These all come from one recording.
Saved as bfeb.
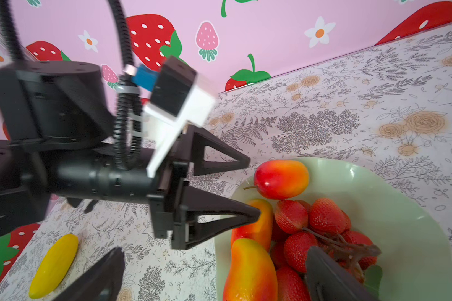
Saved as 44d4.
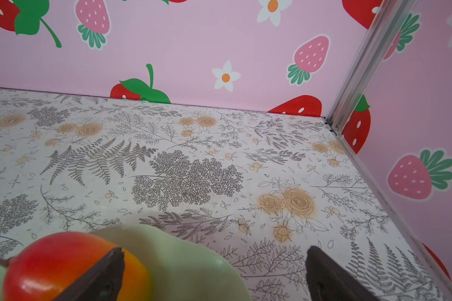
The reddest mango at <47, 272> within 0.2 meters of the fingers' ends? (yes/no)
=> yes
